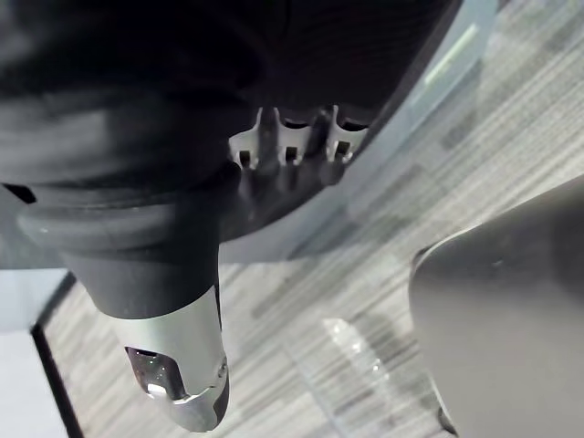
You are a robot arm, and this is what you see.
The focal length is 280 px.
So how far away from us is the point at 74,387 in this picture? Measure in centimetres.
about 119.0 cm

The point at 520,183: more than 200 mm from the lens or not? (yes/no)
yes

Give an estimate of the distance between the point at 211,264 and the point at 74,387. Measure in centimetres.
about 157.9 cm

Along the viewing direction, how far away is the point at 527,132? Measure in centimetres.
about 50.8 cm

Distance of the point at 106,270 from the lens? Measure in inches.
about 2.5 in

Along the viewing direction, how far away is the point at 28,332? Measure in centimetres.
about 119.2 cm

